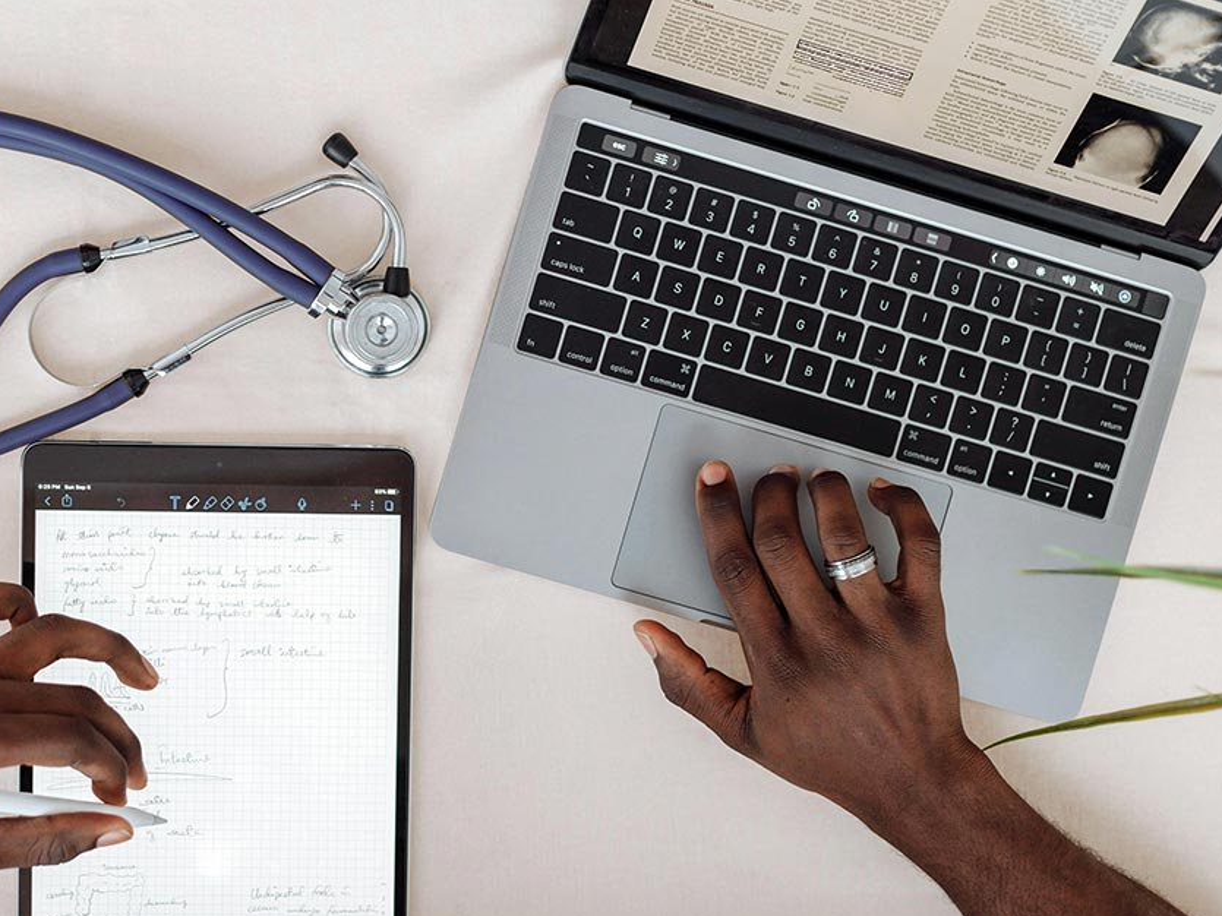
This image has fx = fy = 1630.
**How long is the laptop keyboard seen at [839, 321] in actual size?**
0.286 m

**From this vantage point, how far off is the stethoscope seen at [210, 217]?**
0.763 m

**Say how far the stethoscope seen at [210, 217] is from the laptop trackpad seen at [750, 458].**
0.277 m

